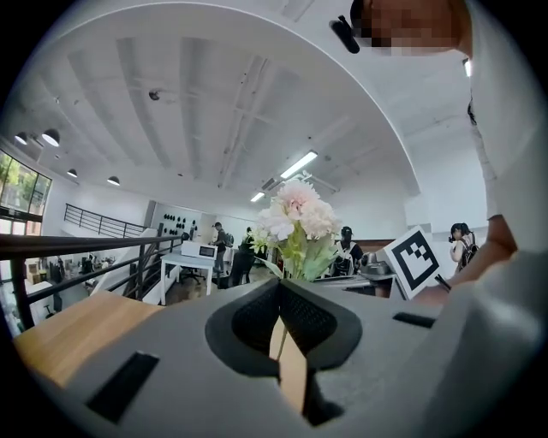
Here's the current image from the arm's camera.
Q1. Distance of the spot at (229, 214) relative to the spot at (240, 119)? Give it in centimeters.
A1. Around 419 centimetres.

Q2. What is the distance between the camera and the spot at (240, 119)? Give it in centimeters.
A2. Depth: 202 centimetres.

Q3. How far does the spot at (324, 126) lie from the point of view of this shot? Give it in centimeters.
A3. Close to 205 centimetres.

Q4. Quick one: depth of the spot at (166, 142)? Give it in centimeters.
A4. Roughly 287 centimetres.

Q5. What's the depth to the spot at (229, 214)? Give it in centimeters.
A5. That's 559 centimetres.

Q6. Roughly how far is the spot at (390, 171) from the spot at (163, 142) in the actual scene? Give it in centimeters.
A6. It comes to 593 centimetres.

Q7. Which is at a greater distance from the camera, the spot at (220, 182) or the spot at (163, 142)?
A7. Farther: the spot at (220, 182)

Q8. How far does the camera sit from the spot at (390, 171)? Give it in centimeters.
A8. I'd estimate 205 centimetres.

